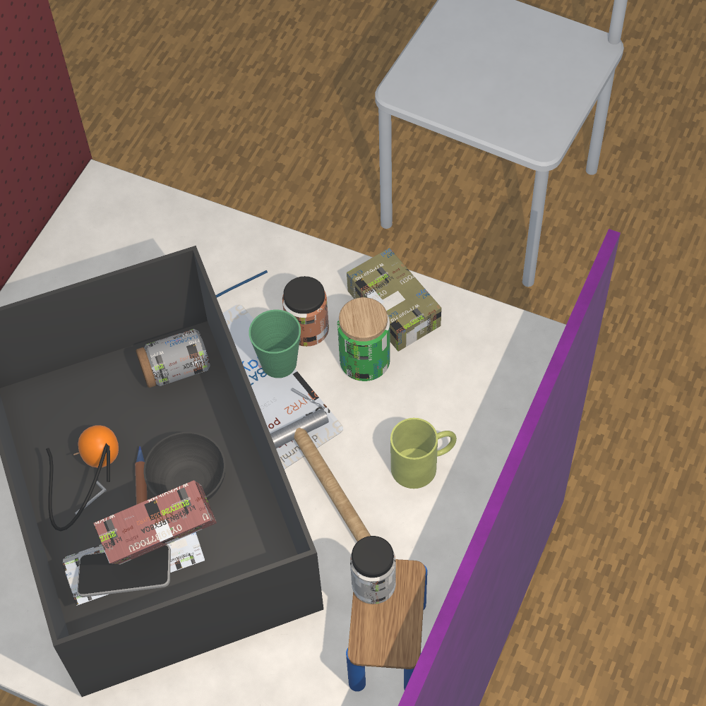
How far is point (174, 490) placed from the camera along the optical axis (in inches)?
85.36

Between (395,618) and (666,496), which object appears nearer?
(395,618)

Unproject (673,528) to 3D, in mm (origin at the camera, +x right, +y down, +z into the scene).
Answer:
(688, 376, 3151)

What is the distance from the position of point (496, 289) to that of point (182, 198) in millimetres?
974

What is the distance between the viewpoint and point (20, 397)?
2.568m

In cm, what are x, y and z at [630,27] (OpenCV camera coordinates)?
(74.0, -86.9, 392.5)

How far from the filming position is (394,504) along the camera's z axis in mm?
2441

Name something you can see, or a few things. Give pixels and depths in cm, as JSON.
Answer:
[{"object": "bowl", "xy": [185, 464], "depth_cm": 248.3}, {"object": "jar", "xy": [173, 358], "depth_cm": 251.7}]

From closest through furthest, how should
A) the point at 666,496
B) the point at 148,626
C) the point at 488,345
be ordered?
1. the point at 148,626
2. the point at 488,345
3. the point at 666,496

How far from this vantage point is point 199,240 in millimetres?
2740

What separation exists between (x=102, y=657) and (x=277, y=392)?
1.929ft

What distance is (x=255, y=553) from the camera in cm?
239.8

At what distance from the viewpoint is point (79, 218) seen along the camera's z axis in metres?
2.775

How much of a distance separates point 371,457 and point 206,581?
349 mm

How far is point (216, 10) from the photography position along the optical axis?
13.124 feet

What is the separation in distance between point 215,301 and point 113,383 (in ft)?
0.976

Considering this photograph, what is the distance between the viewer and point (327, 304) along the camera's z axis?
255.7 centimetres
